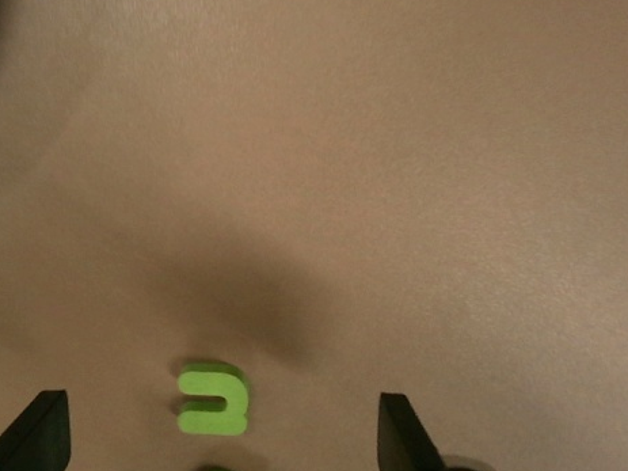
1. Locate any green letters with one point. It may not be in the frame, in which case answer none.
(213, 399)
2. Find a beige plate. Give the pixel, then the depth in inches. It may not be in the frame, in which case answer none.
none
